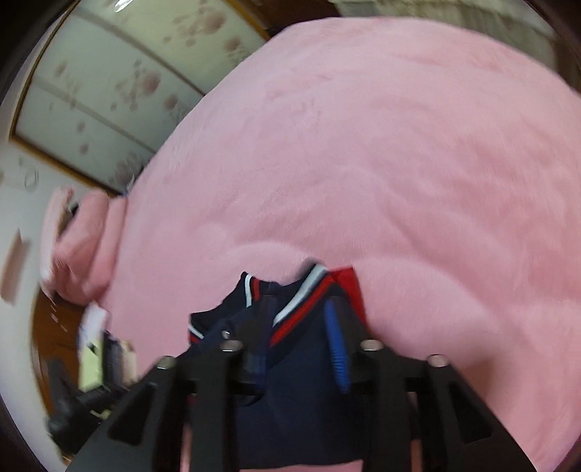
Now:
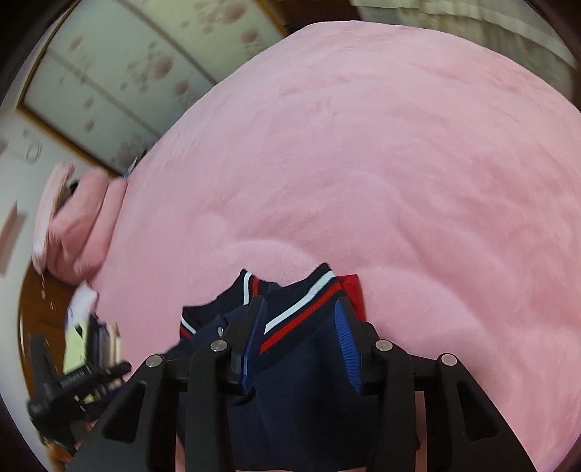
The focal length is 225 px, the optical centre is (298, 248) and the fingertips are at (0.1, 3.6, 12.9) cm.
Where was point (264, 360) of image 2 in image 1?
[270, 359]
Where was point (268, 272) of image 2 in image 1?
[267, 272]
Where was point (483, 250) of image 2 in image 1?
[476, 230]
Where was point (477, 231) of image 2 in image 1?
[467, 212]
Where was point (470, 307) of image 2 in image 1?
[468, 288]
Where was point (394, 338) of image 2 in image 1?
[392, 328]
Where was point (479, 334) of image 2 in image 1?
[479, 315]
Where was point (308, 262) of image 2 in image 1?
[305, 259]
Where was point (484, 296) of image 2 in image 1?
[481, 276]
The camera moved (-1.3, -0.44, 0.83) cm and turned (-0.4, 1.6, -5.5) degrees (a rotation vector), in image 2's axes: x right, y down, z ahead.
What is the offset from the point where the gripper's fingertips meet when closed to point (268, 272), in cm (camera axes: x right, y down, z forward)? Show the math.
Match in image 1: (267, 272)
Lens distortion: small
With the camera's turn undone = (267, 272) rotated by (0.4, -1.6, 5.5) degrees = (259, 267)
Parallax in x = 259 - 268 = -9 px, too small to triangulate
Estimated depth ~ 30.4 cm
Right of the camera = (x - centre x) * depth / focal length = (268 - 298) * 30.4 / 225 = -4.1 cm
Down from the camera = (y - centre y) * depth / focal length = (272 - 248) * 30.4 / 225 = 3.2 cm
From the fingertips = (right, down, depth) - fingertips = (-4.1, 3.2, 30.4) - (0.1, 3.6, 12.9) = (-4.2, -0.4, 17.5) cm
Would the fingertips close on that exact spot? no
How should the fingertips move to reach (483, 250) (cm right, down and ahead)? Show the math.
Match in image 1: (476, 230)
Lens distortion: too large to triangulate
Estimated depth ~ 17.8 cm
Right of the camera ~ 19.8 cm
Down from the camera ~ 0.2 cm
From the fingertips = (right, down, depth) - fingertips = (19.8, 0.2, 17.8) - (0.1, 3.6, 12.9) = (19.7, -3.4, 4.9) cm
Would the fingertips close on that exact spot? no
